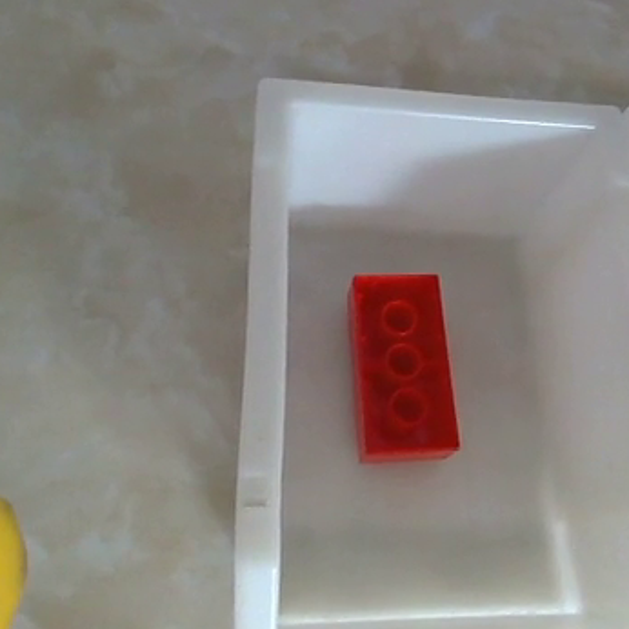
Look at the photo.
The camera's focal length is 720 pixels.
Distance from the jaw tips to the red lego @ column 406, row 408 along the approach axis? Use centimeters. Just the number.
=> 13.0
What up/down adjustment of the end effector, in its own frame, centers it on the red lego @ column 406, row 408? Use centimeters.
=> down: 7.4
